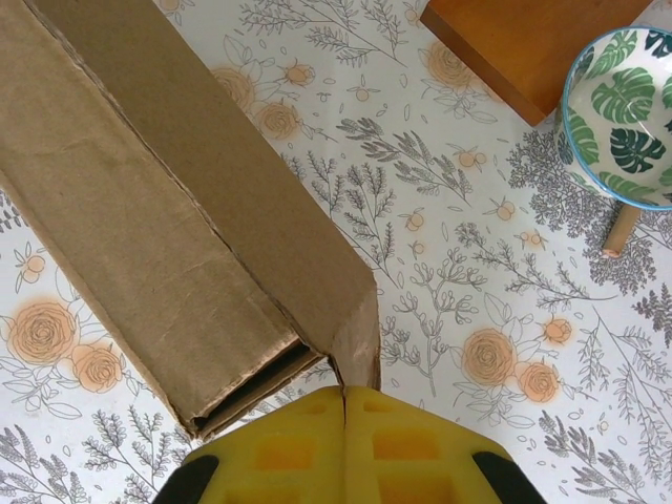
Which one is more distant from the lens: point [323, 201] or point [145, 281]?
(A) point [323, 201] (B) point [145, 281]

(A) point [323, 201]

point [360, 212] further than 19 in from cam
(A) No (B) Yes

(A) No

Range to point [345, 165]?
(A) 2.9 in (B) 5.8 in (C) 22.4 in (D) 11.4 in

(D) 11.4 in

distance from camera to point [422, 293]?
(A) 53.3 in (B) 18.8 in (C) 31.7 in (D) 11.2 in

(D) 11.2 in

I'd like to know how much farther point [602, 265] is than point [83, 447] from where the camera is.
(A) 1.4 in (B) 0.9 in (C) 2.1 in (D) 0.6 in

(C) 2.1 in

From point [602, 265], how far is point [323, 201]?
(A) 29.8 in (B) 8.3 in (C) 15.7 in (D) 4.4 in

(B) 8.3 in

